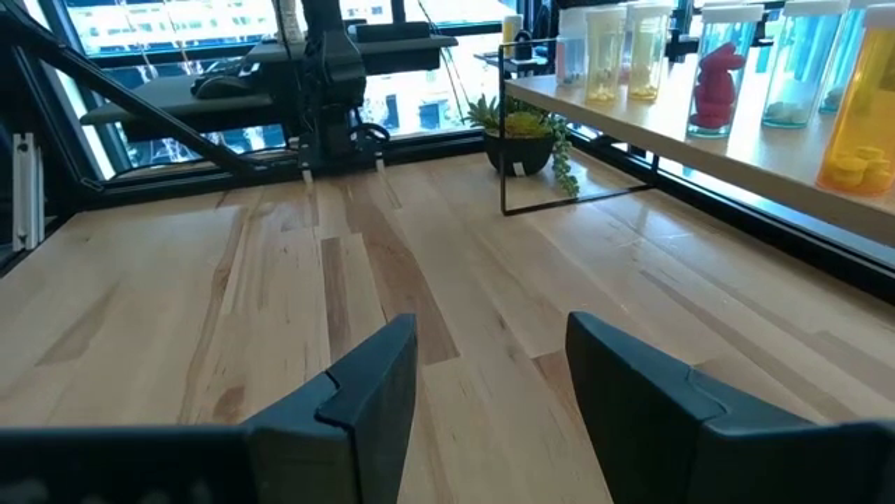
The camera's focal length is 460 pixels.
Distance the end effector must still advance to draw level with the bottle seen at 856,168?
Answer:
It's 7.2cm.
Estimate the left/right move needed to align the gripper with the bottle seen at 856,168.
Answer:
13.7cm to the right, approximately.
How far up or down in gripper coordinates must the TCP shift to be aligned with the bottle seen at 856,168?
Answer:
Move the gripper 2.6cm up.
